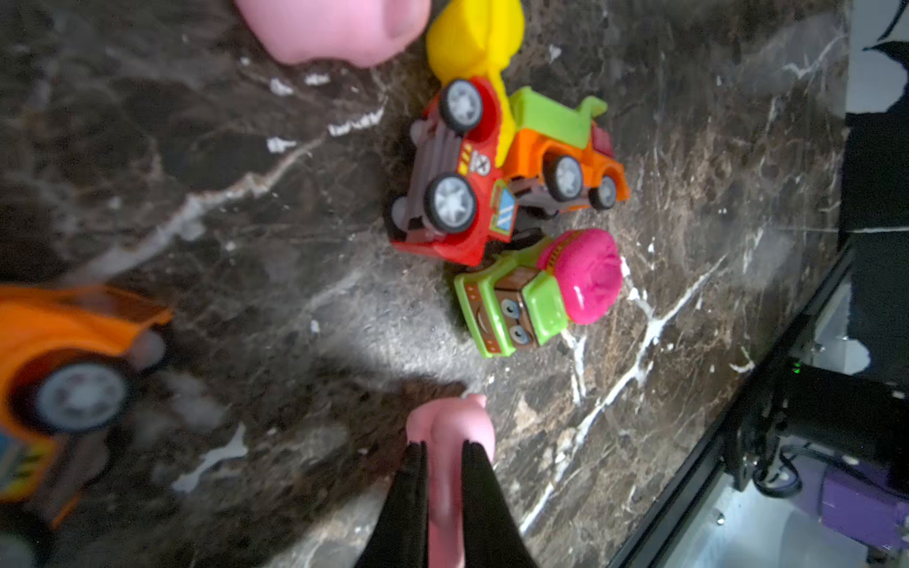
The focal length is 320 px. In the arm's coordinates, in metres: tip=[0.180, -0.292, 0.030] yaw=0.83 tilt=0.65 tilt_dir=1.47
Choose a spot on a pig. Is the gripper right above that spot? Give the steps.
Pig: at (450, 417)
Going straight down, the gripper lands at: (446, 456)
Gap right in the image: about 0.001 m
Gap up in the image: about 0.011 m
Image right, in the arm's axes = (cos(yaw), sin(yaw)) = (cos(0.83), sin(0.83)) = (0.675, 0.738)
Image up, in the arm's axes = (-sin(yaw), cos(yaw)) = (-0.738, 0.675)
Move = gap right * image right + gap up * image up = 0.001 * (0.675, 0.738) + 0.011 * (-0.738, 0.675) = (-0.007, 0.008) m
Target = tip + move = (0.180, -0.292) + (-0.007, 0.008) = (0.173, -0.284) m
Length of the move = sqrt((-0.007)^2 + 0.008^2) = 0.011 m
Lined up (within 0.02 m)? 0.011 < 0.02, so yes
